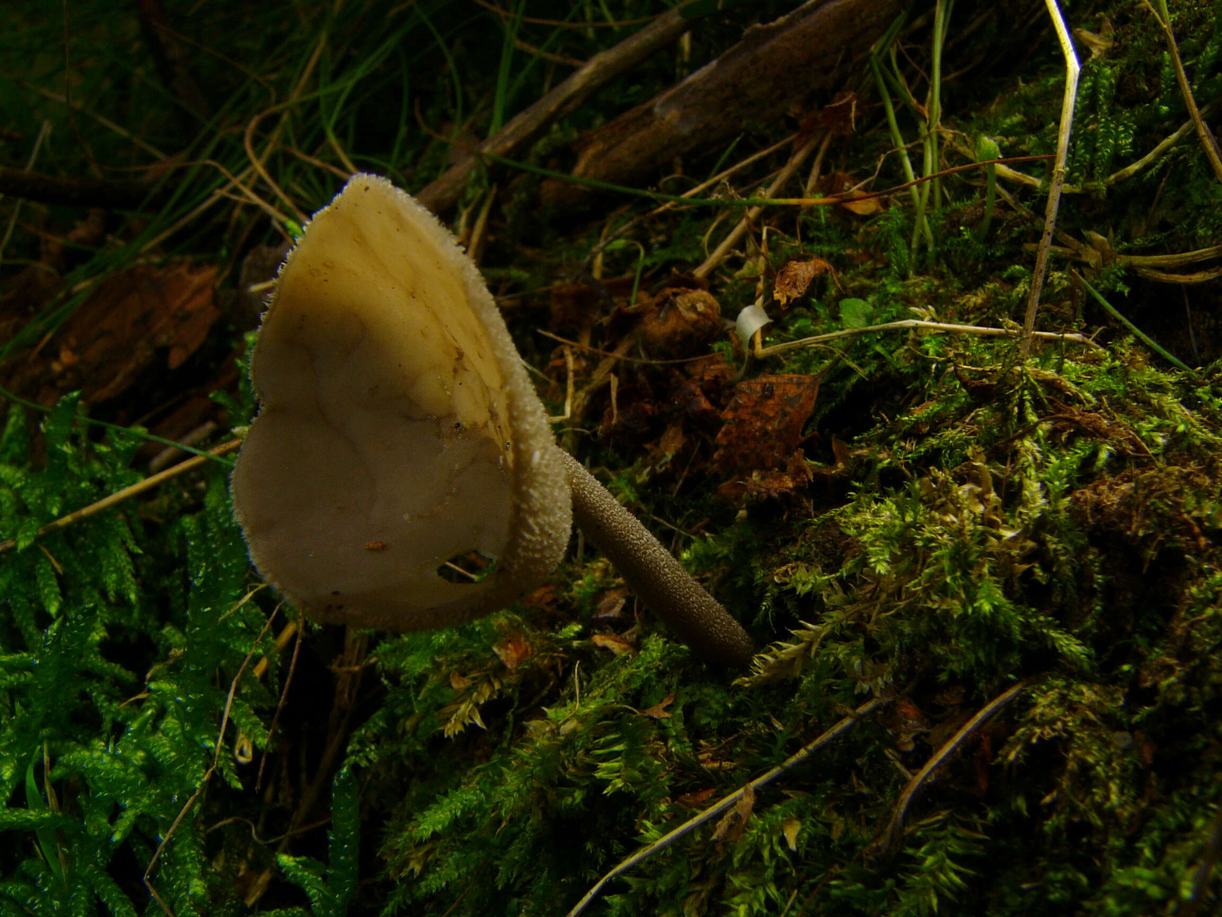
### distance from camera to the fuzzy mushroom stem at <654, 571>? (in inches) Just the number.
2.7

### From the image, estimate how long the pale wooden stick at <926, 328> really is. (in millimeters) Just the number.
29

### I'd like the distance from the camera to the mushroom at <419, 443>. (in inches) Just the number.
2.5

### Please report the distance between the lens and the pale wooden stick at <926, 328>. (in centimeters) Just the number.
7.6

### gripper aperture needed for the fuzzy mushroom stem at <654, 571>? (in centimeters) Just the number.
0.4

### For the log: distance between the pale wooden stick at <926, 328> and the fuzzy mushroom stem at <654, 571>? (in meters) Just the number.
0.030

